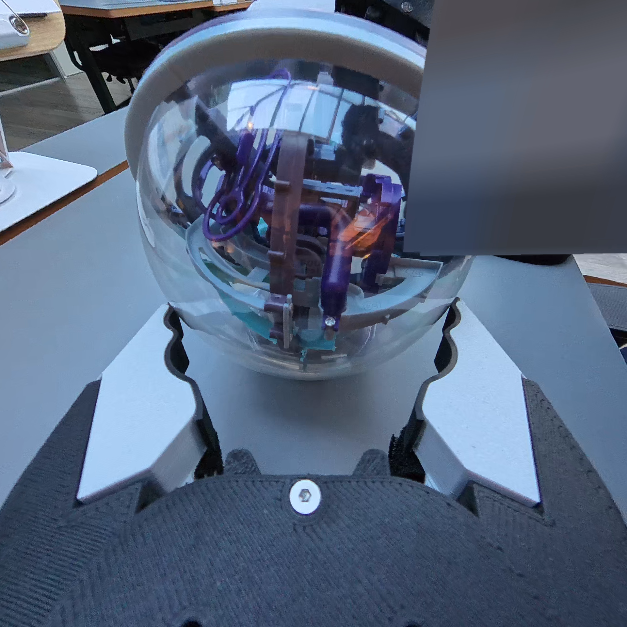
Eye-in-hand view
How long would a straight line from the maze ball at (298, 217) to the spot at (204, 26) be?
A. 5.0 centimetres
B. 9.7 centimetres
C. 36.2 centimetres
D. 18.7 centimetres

A.

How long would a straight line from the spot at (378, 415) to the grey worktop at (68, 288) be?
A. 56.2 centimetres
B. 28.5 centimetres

B.

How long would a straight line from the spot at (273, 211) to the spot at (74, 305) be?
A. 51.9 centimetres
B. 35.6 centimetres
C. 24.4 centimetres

C.

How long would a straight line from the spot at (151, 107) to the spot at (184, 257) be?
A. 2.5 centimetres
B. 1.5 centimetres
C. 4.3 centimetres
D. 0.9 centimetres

C.

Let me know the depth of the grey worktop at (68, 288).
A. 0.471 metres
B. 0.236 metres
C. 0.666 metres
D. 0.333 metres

B.

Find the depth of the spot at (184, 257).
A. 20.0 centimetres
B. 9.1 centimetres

B.

